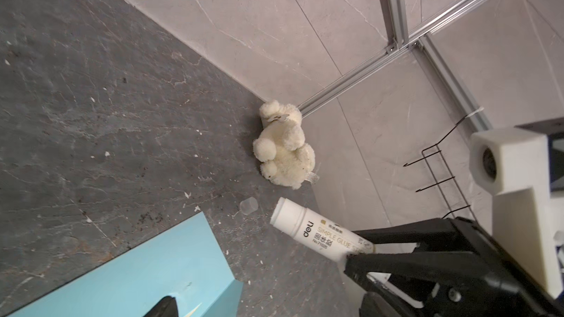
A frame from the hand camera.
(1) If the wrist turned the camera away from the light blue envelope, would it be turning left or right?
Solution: right
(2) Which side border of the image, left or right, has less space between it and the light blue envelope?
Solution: left
